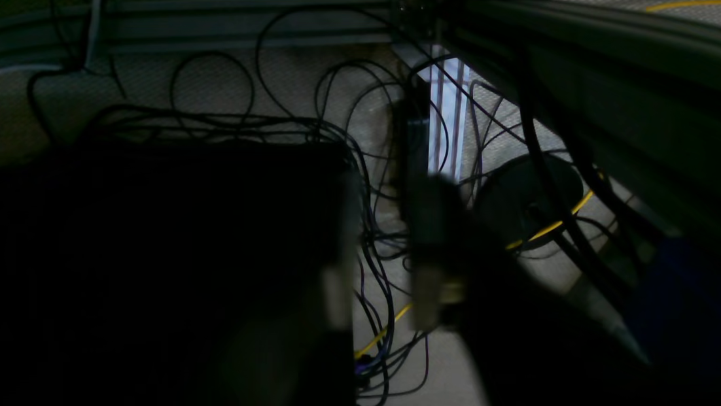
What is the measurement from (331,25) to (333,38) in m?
0.016

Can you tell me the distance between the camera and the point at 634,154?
153 mm

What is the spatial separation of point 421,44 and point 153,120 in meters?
0.443

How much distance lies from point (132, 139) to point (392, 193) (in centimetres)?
44.8

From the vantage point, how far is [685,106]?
0.423 feet

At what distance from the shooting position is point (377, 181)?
2.262ft

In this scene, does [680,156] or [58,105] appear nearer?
[680,156]

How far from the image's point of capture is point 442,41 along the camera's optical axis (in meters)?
0.471

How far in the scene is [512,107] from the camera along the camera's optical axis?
2.007 ft

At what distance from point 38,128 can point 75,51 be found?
18.0cm

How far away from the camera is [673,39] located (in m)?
0.138

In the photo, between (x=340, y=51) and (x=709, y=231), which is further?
(x=340, y=51)

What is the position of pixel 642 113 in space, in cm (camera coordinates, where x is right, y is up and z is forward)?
(12.0, 3.8, 14.8)

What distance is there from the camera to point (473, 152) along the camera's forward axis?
2.106ft

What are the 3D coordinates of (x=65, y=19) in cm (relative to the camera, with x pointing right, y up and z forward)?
(-39.0, 24.3, 53.2)

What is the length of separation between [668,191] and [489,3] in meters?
0.240

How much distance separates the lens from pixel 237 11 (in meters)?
0.515

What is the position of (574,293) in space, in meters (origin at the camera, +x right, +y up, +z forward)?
(0.482, -0.204, 0.783)

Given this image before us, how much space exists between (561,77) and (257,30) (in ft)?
1.426

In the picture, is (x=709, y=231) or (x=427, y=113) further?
(x=427, y=113)

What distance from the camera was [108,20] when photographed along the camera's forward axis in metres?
0.524
